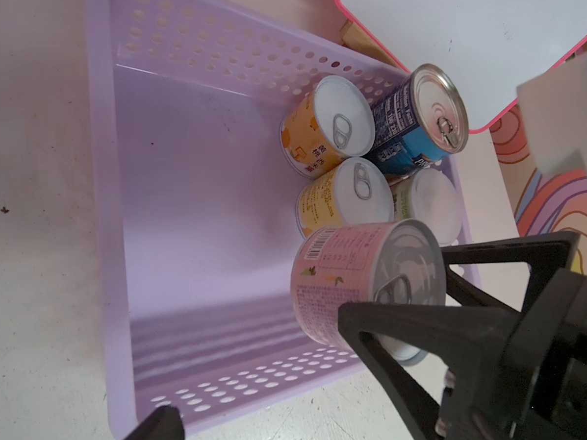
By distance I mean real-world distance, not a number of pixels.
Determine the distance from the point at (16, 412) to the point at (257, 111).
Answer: 27.8cm.
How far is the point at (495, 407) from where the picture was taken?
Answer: 9.7cm.
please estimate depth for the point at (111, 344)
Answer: 16.0cm.
